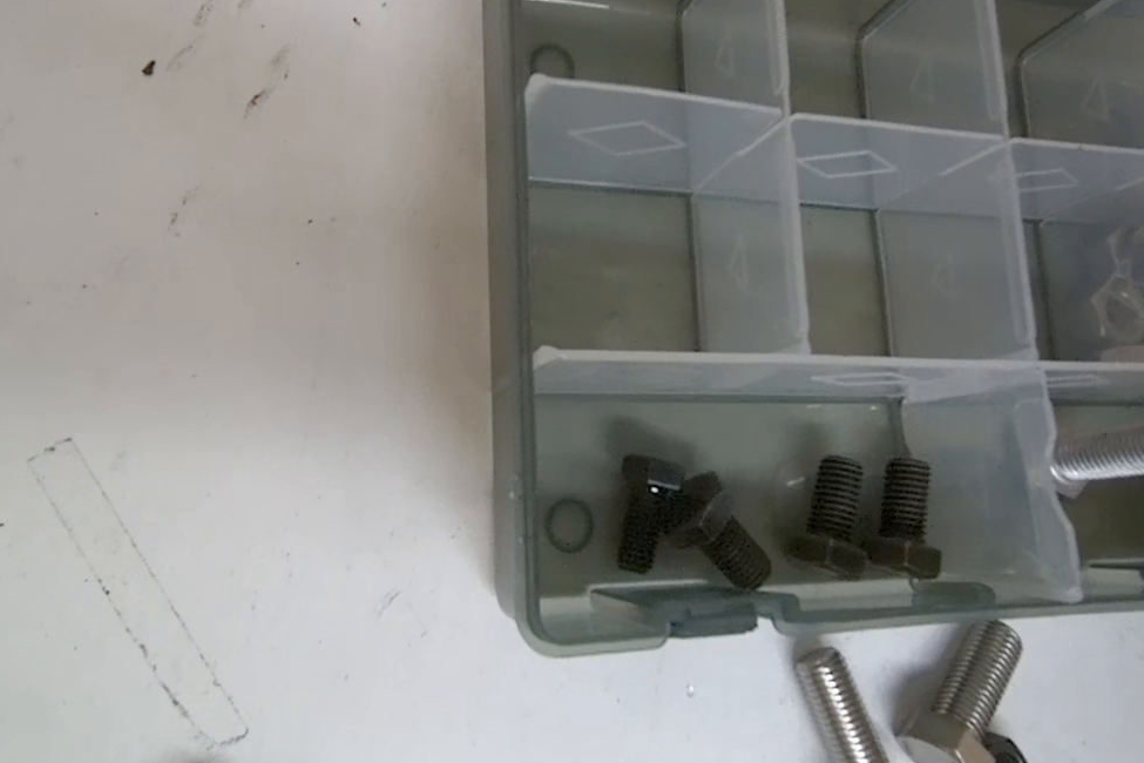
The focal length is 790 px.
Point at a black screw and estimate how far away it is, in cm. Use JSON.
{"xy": [649, 477], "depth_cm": 23.5}
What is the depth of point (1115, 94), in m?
0.274
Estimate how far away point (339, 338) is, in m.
0.235
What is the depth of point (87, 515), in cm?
21.2
